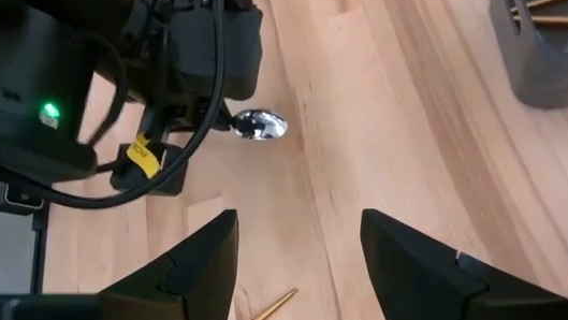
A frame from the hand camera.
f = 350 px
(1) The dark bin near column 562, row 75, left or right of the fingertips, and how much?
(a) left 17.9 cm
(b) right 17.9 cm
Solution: (b) right 17.9 cm
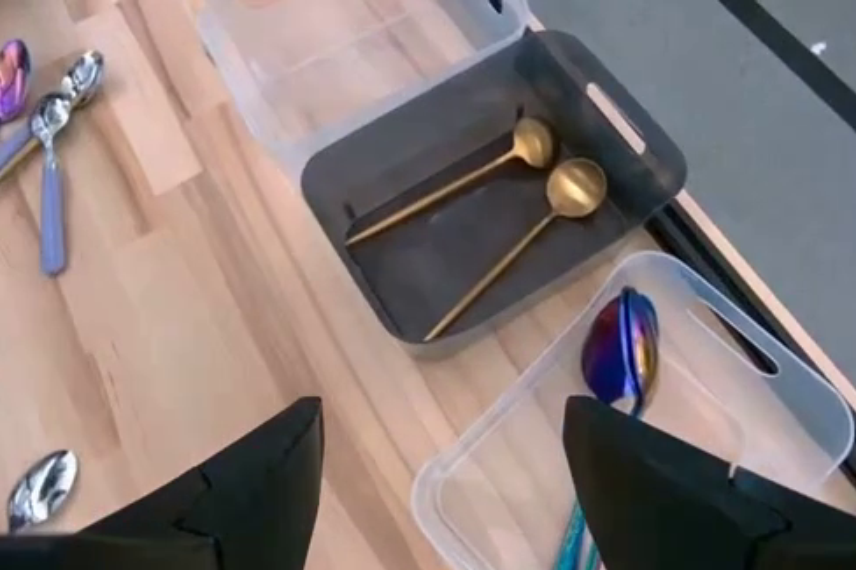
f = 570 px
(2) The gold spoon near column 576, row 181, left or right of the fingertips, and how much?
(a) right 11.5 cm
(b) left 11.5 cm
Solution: (a) right 11.5 cm
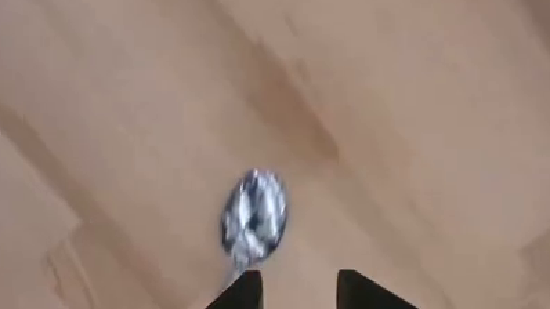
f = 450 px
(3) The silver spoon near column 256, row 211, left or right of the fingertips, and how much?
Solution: left 1.4 cm
